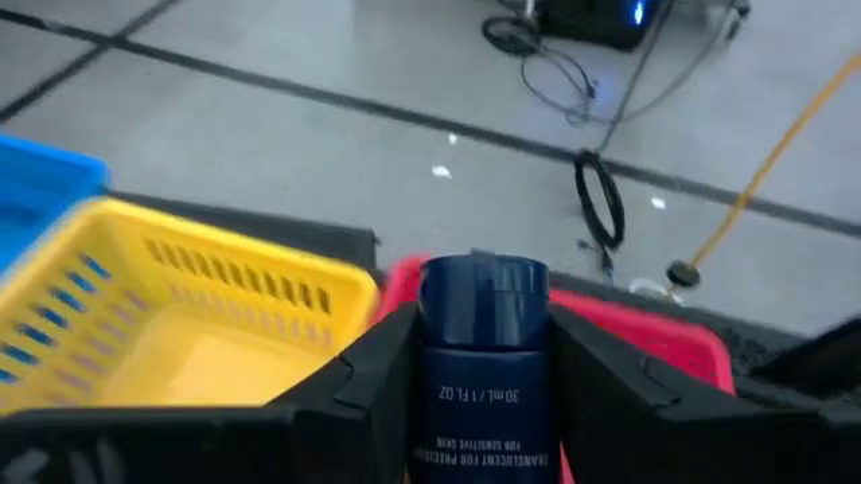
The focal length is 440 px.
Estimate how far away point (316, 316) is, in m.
0.159
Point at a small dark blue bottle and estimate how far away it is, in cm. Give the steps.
Position in the image: (482, 416)
Edge pixels: (416, 369), (549, 369)
Size in the image = 549 - 416 = 133 px
Real size ~ 2.6 cm
Depth = focal length * real size / size in the image = 440 * 2.6 / 133 = 8.6 cm
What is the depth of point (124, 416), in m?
0.037
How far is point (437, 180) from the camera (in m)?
1.350
